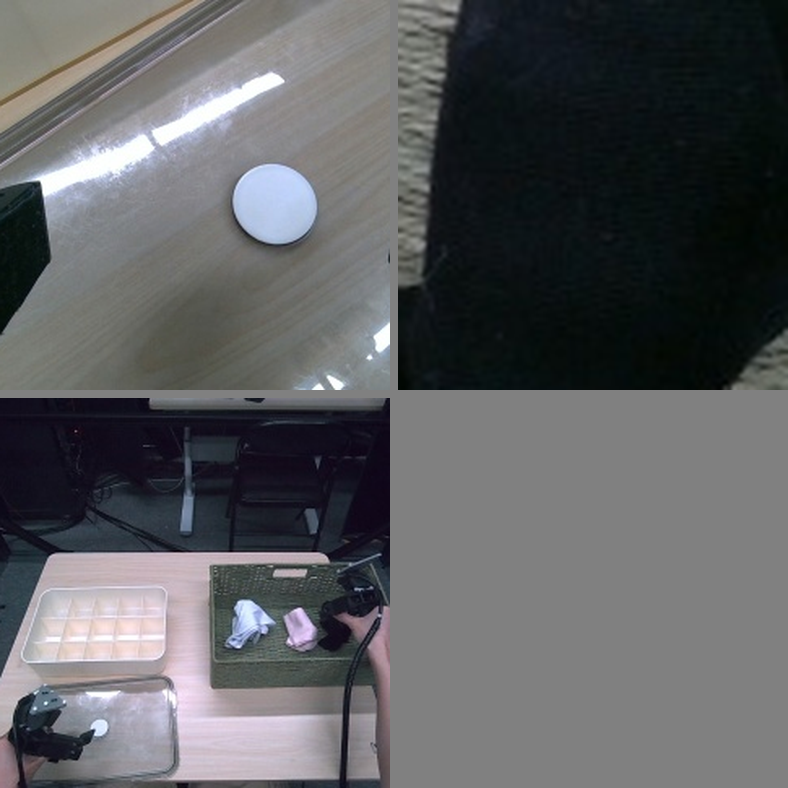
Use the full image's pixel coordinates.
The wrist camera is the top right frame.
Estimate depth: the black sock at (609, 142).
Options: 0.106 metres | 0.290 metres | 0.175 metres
0.106 metres
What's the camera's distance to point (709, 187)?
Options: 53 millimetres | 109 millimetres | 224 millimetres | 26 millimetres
109 millimetres
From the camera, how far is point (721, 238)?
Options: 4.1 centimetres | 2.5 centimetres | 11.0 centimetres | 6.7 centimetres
11.0 centimetres
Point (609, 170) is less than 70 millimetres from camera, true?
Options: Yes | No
No
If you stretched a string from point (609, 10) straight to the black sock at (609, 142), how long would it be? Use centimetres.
1.7 centimetres
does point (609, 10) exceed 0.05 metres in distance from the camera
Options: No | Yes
Yes
